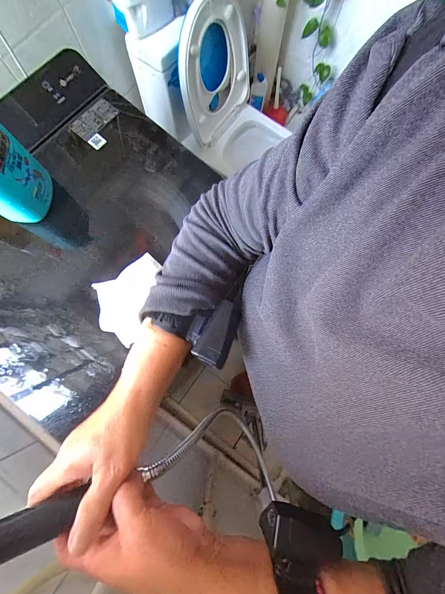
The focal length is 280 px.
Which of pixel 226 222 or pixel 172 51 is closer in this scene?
pixel 226 222

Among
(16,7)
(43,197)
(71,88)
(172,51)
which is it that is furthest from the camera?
(172,51)

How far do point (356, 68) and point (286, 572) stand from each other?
1.263ft

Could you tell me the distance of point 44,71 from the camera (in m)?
0.498

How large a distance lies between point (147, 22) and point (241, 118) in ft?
1.553

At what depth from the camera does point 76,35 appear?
720 millimetres

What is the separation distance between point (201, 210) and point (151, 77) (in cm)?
85.0

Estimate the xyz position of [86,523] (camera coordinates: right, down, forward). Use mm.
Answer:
(-109, 181, 239)

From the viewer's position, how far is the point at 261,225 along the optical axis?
26.4 centimetres

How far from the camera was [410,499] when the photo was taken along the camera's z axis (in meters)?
0.182

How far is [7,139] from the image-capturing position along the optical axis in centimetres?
38.5

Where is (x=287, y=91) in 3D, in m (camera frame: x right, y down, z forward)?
(0.362, -1.123, 1.434)

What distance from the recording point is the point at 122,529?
235mm

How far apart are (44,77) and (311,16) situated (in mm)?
1092

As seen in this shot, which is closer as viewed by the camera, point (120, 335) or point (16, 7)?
point (120, 335)

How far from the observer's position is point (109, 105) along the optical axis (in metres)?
0.530

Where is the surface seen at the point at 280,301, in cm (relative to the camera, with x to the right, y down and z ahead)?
(5.4, 0.3, 25.2)

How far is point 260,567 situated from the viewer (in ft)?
0.830

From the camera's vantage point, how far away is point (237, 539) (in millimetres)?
275

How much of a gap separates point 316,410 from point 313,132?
0.712 ft

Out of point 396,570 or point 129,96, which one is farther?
point 129,96

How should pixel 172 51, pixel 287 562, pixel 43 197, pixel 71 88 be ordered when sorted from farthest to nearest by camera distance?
pixel 172 51 > pixel 71 88 > pixel 43 197 > pixel 287 562

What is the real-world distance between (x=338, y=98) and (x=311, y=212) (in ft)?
0.247
